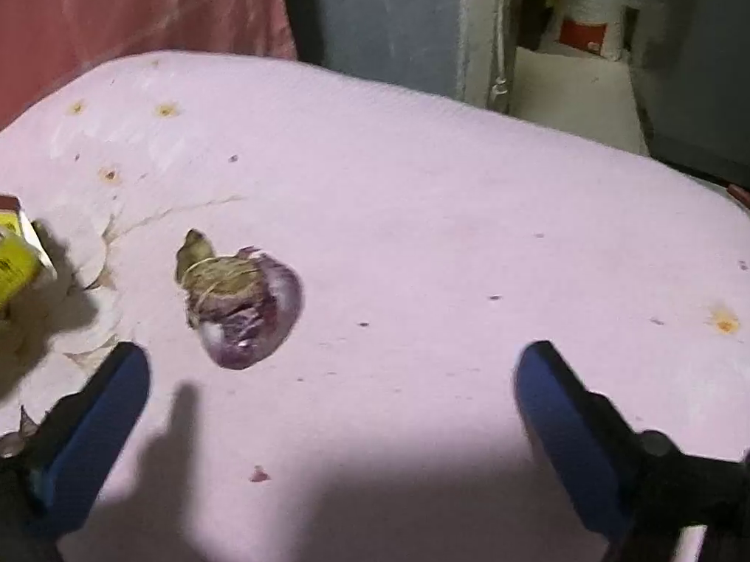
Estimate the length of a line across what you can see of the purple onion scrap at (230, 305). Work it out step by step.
Real size ≈ 3.8 cm
Edge pixels: (182, 291), (295, 324)
Size in pixels = √((295 - 182)² + (324 - 291)²) = 118 px
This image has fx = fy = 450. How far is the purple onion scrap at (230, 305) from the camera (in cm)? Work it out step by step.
Distance = focal length · real size / size in pixels = 450 · 3.8 / 118 = 14.5 cm
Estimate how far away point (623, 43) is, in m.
1.126
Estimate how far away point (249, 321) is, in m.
0.135
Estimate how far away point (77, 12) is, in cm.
30.0
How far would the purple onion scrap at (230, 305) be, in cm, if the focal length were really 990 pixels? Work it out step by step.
Distance = focal length · real size / size in pixels = 990 · 3.8 / 118 = 31.9 cm
